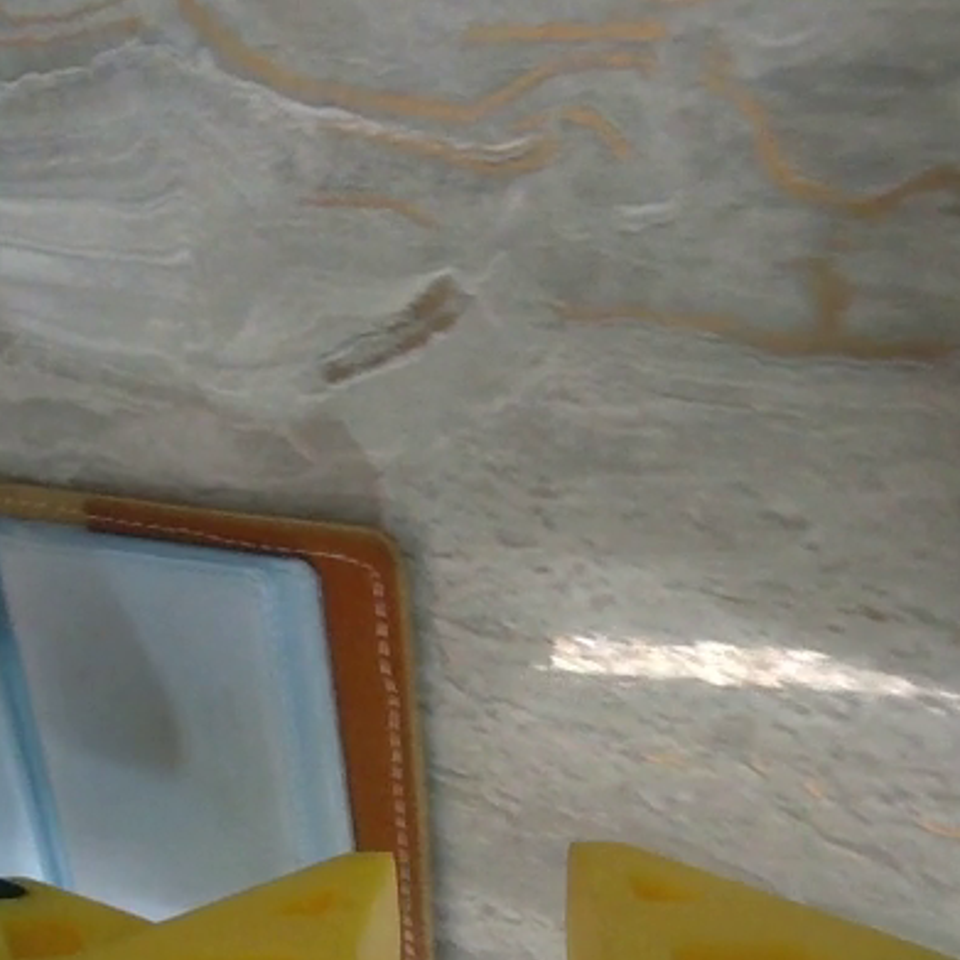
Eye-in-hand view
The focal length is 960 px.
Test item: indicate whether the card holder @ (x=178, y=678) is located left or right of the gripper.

Relative to the gripper, the card holder @ (x=178, y=678) is on the left.

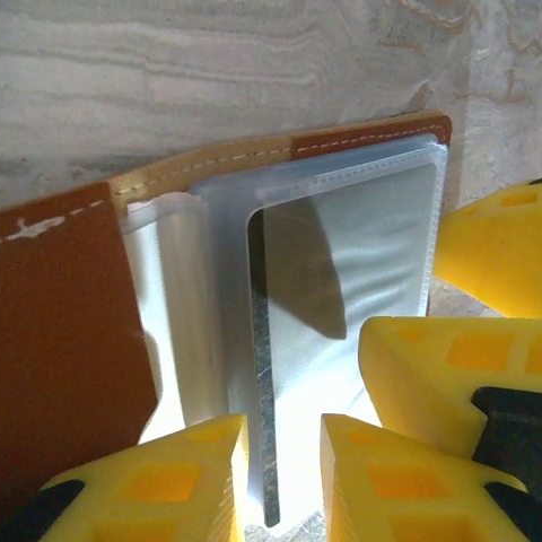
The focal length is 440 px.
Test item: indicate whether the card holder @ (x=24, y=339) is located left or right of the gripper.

Relative to the gripper, the card holder @ (x=24, y=339) is on the left.

